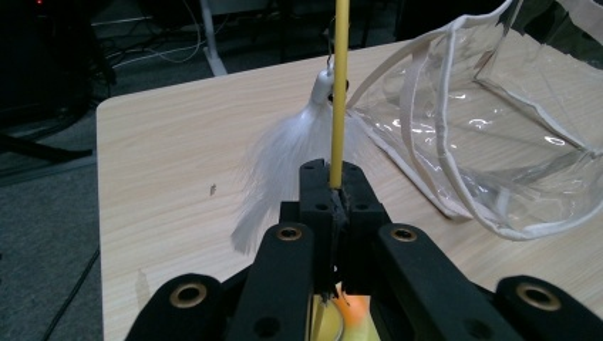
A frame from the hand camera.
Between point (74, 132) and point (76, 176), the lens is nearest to point (76, 176).
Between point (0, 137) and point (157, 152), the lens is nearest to point (157, 152).
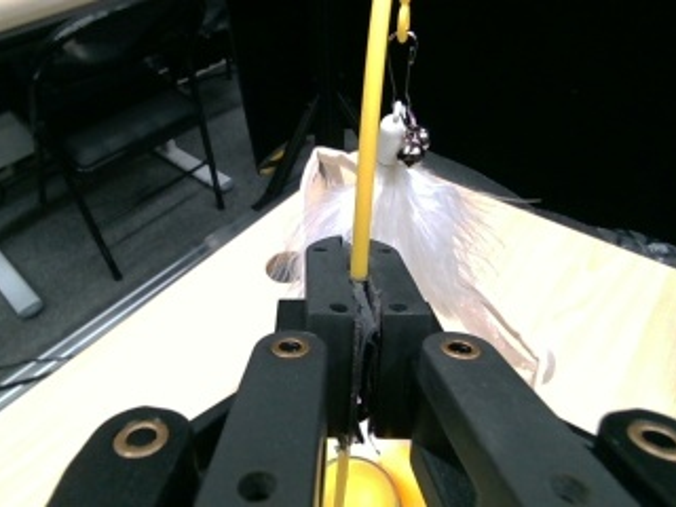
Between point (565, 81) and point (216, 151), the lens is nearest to point (565, 81).
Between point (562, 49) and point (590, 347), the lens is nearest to point (590, 347).
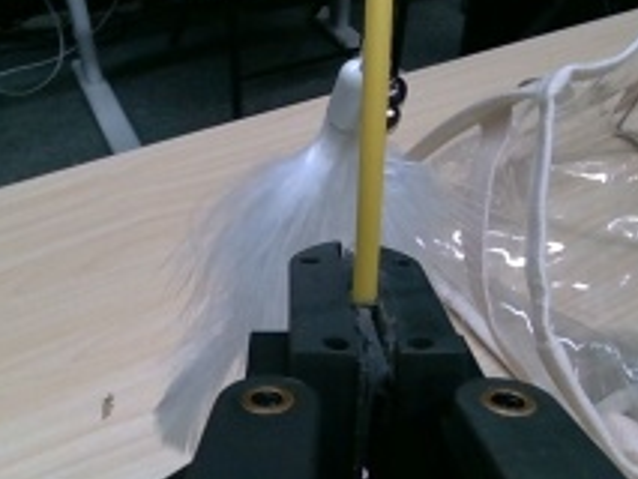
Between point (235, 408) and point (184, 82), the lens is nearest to point (235, 408).
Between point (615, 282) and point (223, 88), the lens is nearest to point (615, 282).
